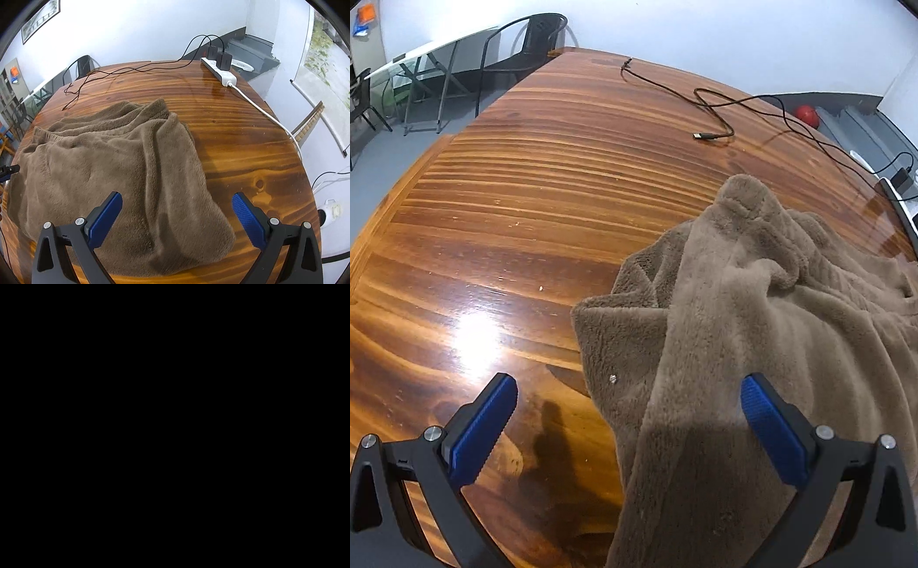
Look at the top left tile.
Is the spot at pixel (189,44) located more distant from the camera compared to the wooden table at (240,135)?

yes

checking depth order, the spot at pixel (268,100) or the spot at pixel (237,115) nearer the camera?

spot at pixel (237,115)

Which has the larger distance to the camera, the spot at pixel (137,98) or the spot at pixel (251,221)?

spot at pixel (137,98)

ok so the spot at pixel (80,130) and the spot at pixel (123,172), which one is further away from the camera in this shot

spot at pixel (80,130)

